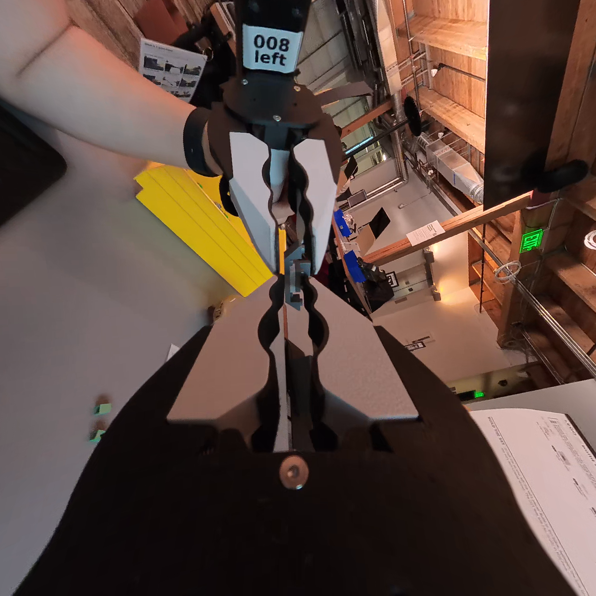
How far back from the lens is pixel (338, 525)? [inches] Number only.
1.7
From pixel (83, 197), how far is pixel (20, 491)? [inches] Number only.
11.8
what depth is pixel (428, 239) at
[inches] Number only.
134.9
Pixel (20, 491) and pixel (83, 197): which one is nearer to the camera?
pixel (20, 491)
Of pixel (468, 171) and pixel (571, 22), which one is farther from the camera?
pixel (468, 171)
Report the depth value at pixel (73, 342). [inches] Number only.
9.6
